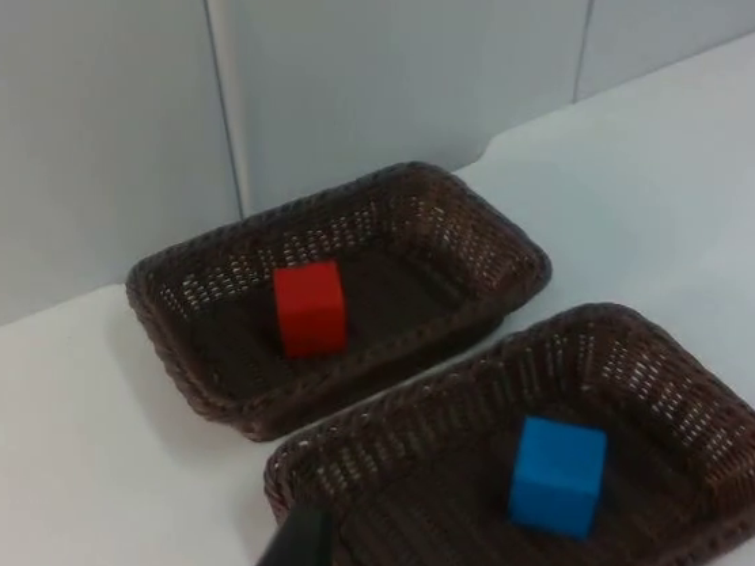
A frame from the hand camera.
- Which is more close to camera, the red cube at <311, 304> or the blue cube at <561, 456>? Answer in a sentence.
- Of the blue cube at <561, 456> and the red cube at <311, 304>, the one nearer the lens is the blue cube.
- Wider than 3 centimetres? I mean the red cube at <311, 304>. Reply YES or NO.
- YES
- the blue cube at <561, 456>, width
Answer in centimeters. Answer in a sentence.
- The estimated width of the blue cube at <561, 456> is 4.9 centimetres.
